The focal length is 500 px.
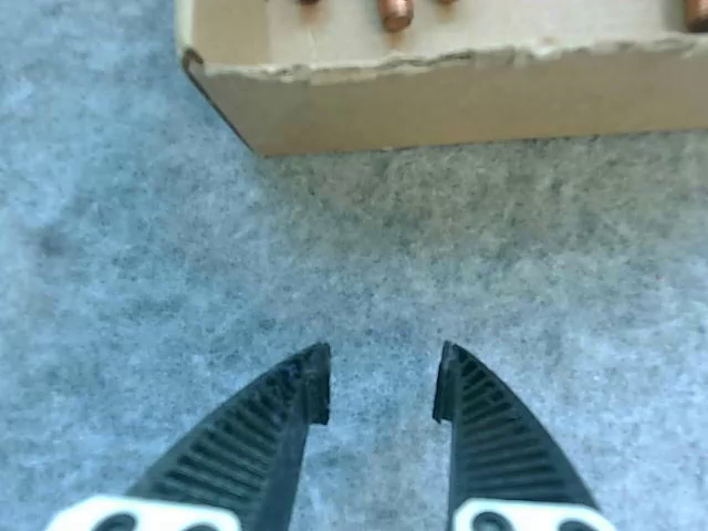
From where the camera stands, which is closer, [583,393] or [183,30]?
[183,30]

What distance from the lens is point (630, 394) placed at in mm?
133

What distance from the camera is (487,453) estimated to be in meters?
0.090

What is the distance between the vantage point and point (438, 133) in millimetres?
135

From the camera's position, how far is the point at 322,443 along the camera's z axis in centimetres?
13.6

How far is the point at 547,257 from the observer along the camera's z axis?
0.140 metres

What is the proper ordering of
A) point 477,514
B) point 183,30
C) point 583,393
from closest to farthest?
point 477,514, point 183,30, point 583,393

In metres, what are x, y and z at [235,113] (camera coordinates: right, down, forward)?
(-0.031, -0.035, 0.116)

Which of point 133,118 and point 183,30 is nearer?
point 183,30

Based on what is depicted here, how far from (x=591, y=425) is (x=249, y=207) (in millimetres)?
112

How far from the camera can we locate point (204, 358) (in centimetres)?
14.1

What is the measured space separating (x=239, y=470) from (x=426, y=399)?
0.064 metres

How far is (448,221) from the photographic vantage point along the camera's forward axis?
0.470 feet

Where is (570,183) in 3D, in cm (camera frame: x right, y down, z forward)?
(5.8, -2.4, 14.3)

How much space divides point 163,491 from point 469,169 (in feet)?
0.363

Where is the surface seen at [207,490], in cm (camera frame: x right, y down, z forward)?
(-2.6, 3.6, 8.0)

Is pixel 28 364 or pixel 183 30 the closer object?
pixel 183 30

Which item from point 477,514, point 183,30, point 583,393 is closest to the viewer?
point 477,514

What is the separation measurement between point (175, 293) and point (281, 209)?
3.9 cm

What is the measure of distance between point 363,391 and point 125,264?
7.8 cm

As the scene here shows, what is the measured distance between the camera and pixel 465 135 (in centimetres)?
13.9

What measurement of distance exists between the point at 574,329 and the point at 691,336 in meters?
0.031

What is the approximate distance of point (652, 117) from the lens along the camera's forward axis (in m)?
0.132
